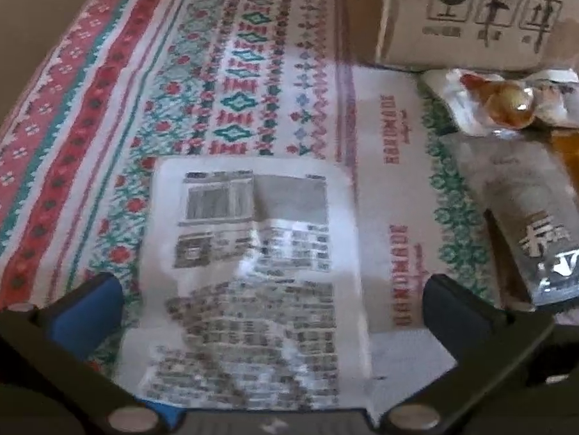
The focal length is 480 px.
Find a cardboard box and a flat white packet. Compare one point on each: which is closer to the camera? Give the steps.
Cardboard box: at (535, 17), depth ~ 19.6 cm
Flat white packet: at (260, 267), depth ~ 16.1 cm
Compare the depths: 16.1 < 19.6
Closer to the camera: flat white packet
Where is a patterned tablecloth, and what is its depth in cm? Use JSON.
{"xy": [126, 93], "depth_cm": 21.6}
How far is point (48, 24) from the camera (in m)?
0.530
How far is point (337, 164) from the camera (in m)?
0.191
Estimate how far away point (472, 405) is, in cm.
6.2
